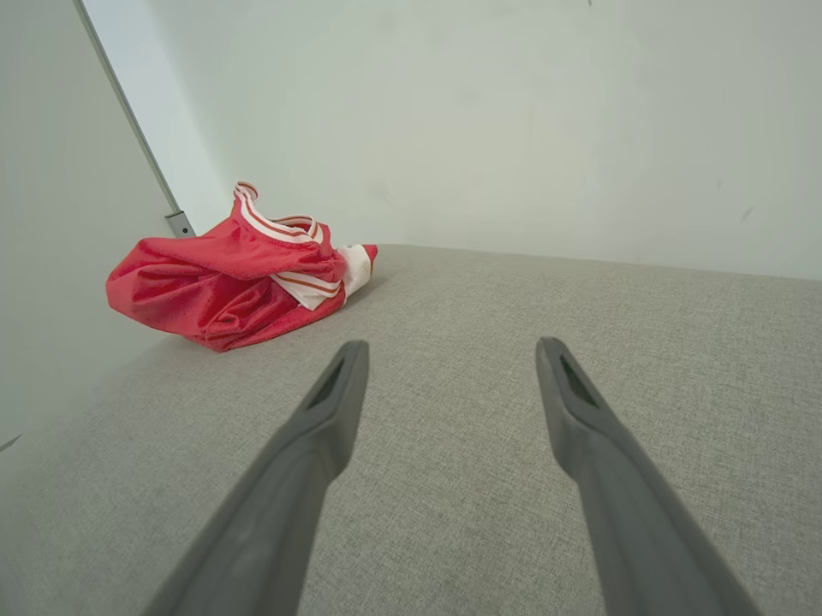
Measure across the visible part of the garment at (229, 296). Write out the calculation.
Actual size ~ 13.5 cm
Opposite edges: (205, 346), (268, 219)
Apparent size = sqrt((268 - 205)**2 + (346 - 219)**2) = 142 px
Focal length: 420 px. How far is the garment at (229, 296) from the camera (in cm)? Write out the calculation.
Distance = focal length * actual size / apparent size = 420 * 13.5 / 142 = 39.9 cm
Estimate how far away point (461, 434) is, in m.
0.247
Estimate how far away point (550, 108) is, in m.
0.558
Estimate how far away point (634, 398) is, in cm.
24.3
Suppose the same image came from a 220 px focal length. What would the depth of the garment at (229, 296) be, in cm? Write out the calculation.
Distance = focal length * actual size / apparent size = 220 * 13.5 / 142 = 20.9 cm
